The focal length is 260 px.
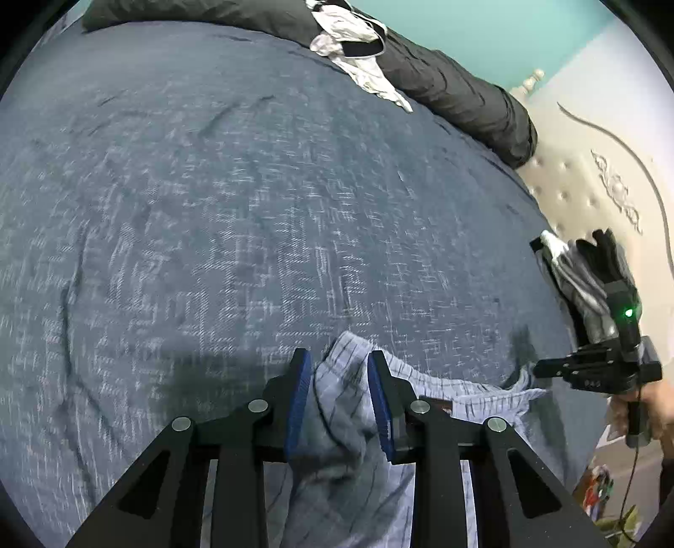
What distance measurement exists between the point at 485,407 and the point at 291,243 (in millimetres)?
197

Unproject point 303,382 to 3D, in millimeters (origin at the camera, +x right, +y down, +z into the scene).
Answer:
(-13, 35, 91)

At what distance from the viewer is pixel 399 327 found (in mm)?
195

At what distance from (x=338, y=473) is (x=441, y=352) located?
141mm

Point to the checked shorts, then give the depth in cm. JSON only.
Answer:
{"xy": [350, 464], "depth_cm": 11.3}

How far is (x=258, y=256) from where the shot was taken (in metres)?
0.158

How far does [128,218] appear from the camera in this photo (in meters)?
0.118

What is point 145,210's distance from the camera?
0.127m

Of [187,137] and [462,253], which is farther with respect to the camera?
[462,253]

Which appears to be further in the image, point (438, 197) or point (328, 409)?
point (438, 197)

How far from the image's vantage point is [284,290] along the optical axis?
158 mm

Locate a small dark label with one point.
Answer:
(442, 403)

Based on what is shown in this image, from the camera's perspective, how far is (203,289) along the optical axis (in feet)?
0.431

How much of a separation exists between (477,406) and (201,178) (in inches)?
10.64

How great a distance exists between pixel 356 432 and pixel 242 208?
0.521ft

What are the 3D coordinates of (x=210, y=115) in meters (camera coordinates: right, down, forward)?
(-0.125, -0.168, 0.191)

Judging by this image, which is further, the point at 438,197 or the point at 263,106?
the point at 438,197

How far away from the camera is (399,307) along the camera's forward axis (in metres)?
0.203

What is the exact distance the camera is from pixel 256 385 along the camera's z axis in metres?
0.128
